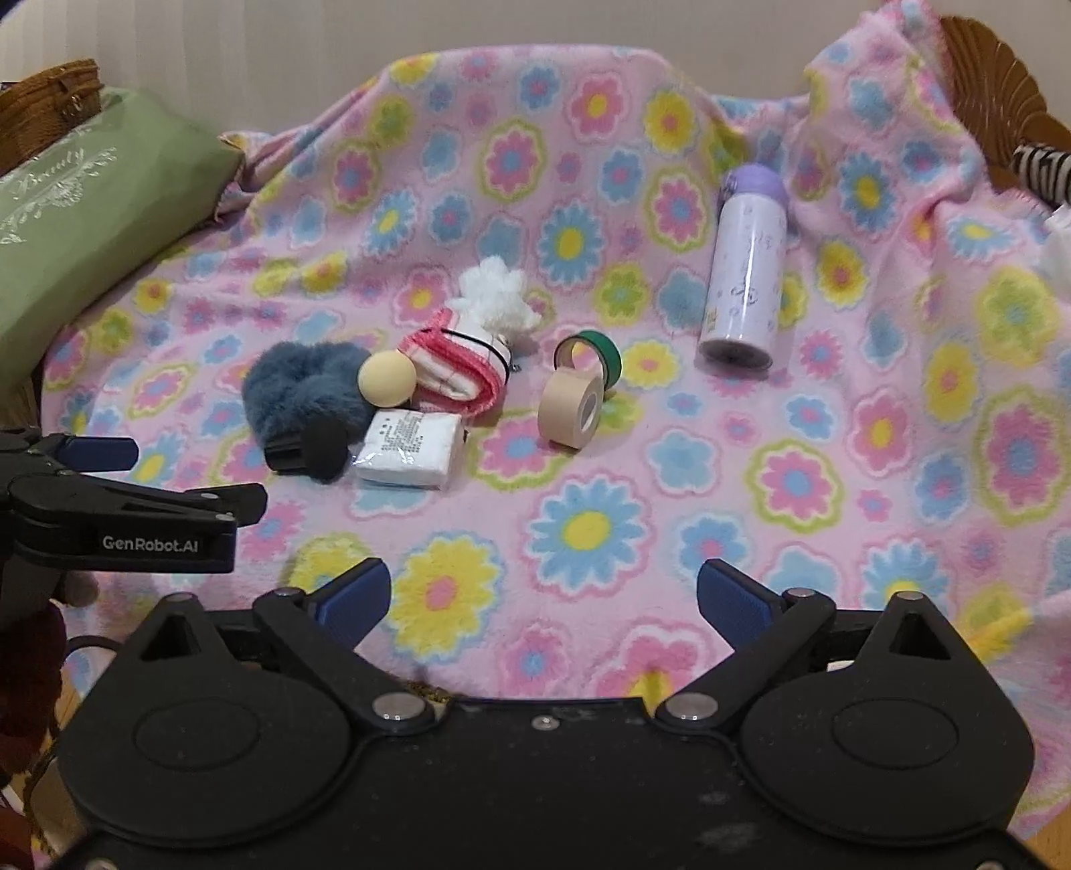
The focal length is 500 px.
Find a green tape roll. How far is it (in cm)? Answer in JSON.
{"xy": [600, 342], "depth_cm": 34.0}
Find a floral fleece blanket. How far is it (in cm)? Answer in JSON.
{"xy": [901, 448], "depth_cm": 27.5}
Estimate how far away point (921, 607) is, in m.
0.07
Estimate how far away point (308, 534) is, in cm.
25.1
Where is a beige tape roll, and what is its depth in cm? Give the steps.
Location: (570, 406)
Edges: (562, 444), (577, 371)
Size in pixels = sqrt((577 - 562)^2 + (444 - 371)^2) = 75 px
True size ≈ 4.6 cm
Depth = focal length * true size / size in pixels = 500 * 4.6 / 75 = 30.7 cm
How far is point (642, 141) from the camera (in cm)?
37.8
